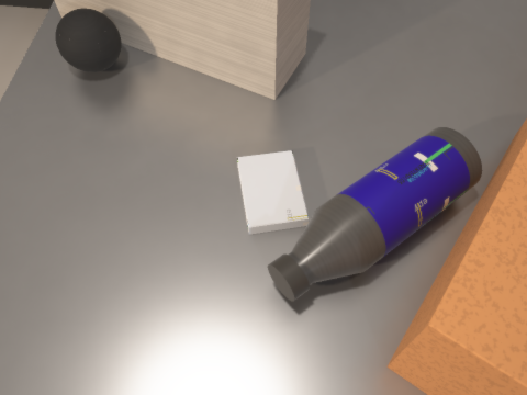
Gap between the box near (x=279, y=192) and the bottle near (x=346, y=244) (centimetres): 1 cm
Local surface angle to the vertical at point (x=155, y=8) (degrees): 0°
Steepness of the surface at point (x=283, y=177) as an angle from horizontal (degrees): 0°
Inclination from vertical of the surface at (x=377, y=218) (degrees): 67°
